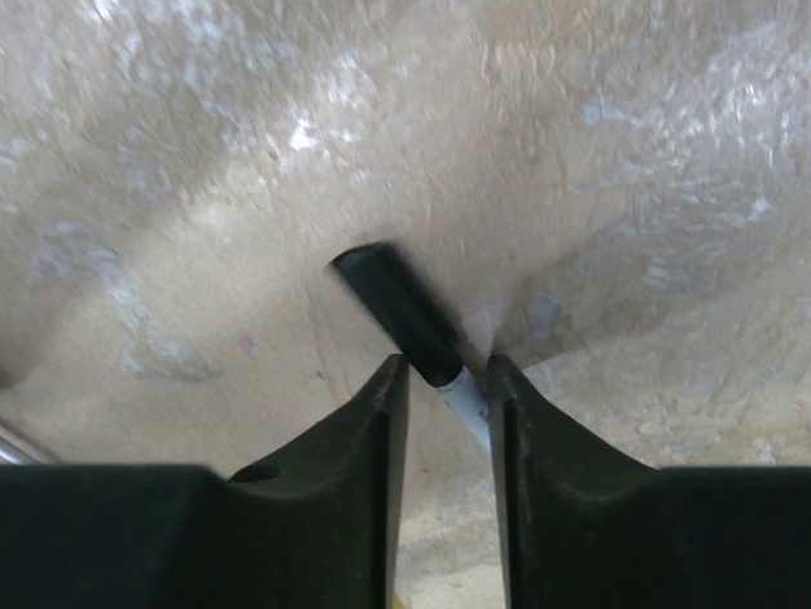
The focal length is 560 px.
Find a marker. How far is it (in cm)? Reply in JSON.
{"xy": [404, 318], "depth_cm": 13.9}
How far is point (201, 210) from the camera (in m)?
0.134
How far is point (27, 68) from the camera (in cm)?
11.9
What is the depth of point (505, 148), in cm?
11.6
